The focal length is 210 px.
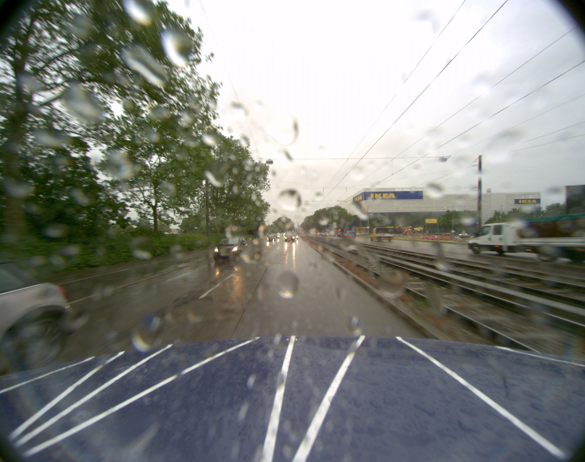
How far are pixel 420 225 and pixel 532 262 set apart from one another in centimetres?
4937

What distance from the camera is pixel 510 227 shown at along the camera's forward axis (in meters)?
12.6

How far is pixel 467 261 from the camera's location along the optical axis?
34.6 ft

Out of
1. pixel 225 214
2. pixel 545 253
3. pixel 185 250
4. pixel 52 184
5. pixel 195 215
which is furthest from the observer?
pixel 225 214

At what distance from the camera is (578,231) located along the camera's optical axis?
31.1ft

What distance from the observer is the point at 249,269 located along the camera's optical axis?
31.3 feet

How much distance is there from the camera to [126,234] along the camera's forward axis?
13636 millimetres

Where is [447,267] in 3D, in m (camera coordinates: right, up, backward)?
(7.29, -1.61, -9.73)

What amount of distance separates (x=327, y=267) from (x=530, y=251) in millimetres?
12587

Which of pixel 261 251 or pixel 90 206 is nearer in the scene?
pixel 90 206

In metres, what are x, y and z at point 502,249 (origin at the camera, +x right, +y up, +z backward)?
(13.34, -1.05, -13.09)

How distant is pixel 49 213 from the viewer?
8.86m

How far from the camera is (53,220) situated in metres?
9.38

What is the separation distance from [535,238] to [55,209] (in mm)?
23846

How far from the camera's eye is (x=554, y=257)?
10586 millimetres

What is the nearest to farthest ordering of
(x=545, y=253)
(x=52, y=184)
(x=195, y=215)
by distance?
(x=52, y=184)
(x=545, y=253)
(x=195, y=215)

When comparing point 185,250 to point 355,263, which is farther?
point 185,250

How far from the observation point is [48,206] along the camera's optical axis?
960 cm

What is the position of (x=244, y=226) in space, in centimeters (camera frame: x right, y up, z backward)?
(-1293, 179, -5464)

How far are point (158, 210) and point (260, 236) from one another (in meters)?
48.1

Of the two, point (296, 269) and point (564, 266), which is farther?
point (564, 266)

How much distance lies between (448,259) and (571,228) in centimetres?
504

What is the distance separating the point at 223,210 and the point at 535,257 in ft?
113
